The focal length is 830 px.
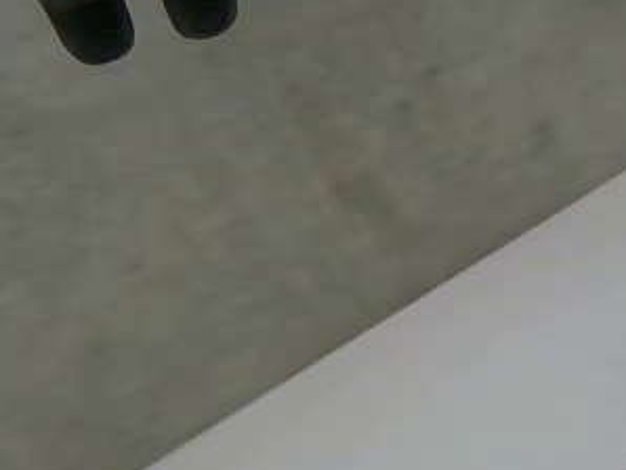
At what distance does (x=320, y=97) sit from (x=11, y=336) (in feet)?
0.964

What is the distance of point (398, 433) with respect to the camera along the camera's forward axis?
0.535 m

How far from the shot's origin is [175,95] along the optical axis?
25.79 inches

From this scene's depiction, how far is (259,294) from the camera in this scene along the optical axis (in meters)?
0.684

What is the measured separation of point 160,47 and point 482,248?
0.314 metres

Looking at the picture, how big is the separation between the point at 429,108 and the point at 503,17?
0.354ft

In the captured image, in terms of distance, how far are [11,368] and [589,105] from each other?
0.538 metres

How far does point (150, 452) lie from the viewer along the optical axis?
0.666m

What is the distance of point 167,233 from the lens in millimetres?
660

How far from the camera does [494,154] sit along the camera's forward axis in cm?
73.3

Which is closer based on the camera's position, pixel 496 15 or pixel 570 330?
pixel 570 330

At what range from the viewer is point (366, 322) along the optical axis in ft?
2.324

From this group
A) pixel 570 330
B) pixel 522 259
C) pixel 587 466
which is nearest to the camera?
pixel 587 466

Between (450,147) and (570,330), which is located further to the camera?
(450,147)

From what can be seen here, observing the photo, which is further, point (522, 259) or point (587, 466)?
point (522, 259)

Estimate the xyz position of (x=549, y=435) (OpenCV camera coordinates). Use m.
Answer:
(0.136, 0.116, 0.456)

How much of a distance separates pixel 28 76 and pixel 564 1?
1.484ft

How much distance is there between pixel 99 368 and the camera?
0.653 metres

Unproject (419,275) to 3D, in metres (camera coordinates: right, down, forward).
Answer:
(0.094, 0.036, 0.720)

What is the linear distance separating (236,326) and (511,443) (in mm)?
281

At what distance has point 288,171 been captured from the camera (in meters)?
0.683

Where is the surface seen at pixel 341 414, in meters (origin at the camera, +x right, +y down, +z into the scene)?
(0.021, 0.130, 0.593)

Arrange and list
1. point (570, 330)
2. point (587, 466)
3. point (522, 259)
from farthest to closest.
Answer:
1. point (522, 259)
2. point (570, 330)
3. point (587, 466)
